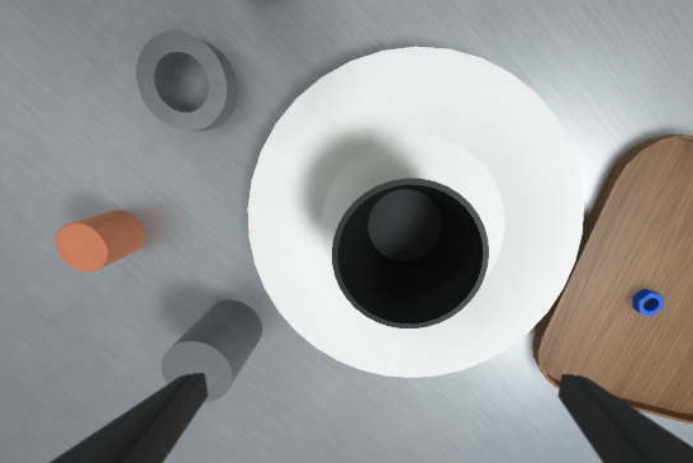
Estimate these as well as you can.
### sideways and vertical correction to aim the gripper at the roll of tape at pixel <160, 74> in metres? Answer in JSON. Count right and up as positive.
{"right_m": -0.132, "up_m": 0.083}

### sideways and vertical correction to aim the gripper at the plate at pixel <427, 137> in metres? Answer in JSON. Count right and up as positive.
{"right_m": 0.028, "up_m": 0.048}

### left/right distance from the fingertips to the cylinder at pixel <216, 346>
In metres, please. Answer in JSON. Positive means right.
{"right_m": -0.101}

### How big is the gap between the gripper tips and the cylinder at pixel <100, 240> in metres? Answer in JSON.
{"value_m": 0.237}

